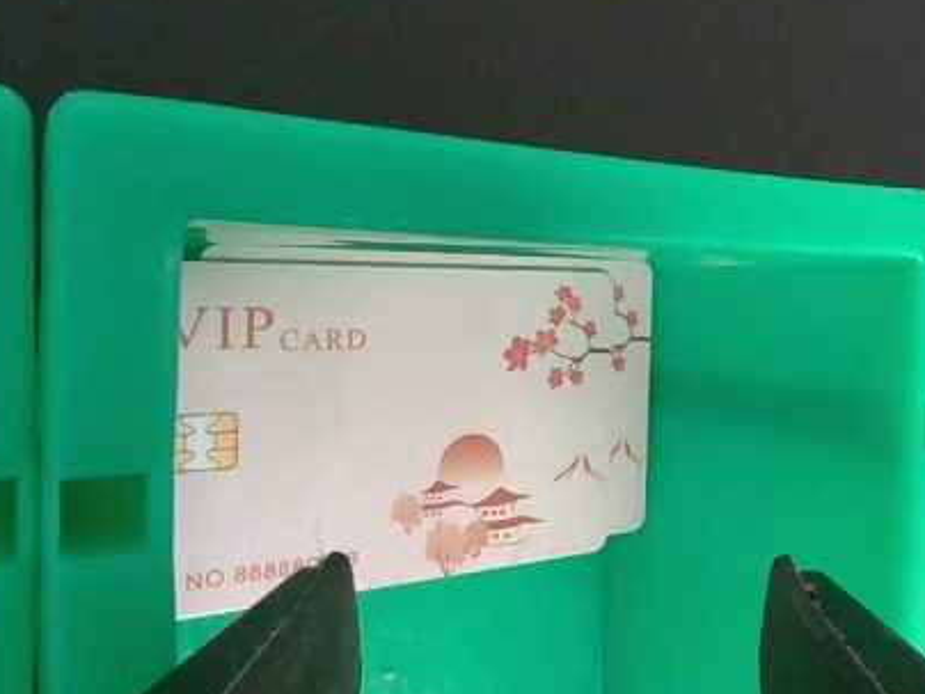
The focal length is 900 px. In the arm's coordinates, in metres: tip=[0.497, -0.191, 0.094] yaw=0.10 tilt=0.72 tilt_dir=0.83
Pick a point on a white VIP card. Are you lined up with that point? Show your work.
White VIP card: at (406, 424)
Spot straight below the gripper: (356, 504)
Gap right in the image ≈ 0.009 m
Gap up in the image ≈ 0.013 m
Image right, in the arm's axes = (cos(yaw), sin(yaw)) = (cos(0.10), sin(0.10)) = (0.995, 0.100)
Image up, in the arm's axes = (-sin(yaw), cos(yaw)) = (-0.100, 0.995)
Move = gap right × image right + gap up × image up = 0.009 × (0.995, 0.100) + 0.013 × (-0.100, 0.995) = (0.008, 0.014) m
Target = tip + move = (0.497, -0.191) + (0.008, 0.014) = (0.505, -0.177) m
Length of the move = √(0.008² + 0.014²) = 0.016 m
Lined up (within 0.02 m)? 0.016 < 0.02, so yes
